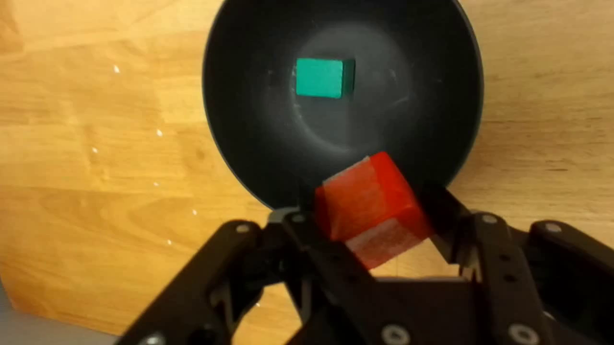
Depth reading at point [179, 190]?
The camera is 36.2 centimeters from point [179, 190].

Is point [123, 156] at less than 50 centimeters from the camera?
Yep.

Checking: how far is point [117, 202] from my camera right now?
About 39.9 centimeters.

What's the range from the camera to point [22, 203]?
It's 46.1 centimeters away.

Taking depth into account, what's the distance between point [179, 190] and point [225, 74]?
My estimate is 16.4 centimeters.

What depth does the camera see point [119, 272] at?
Its depth is about 44.4 centimeters.

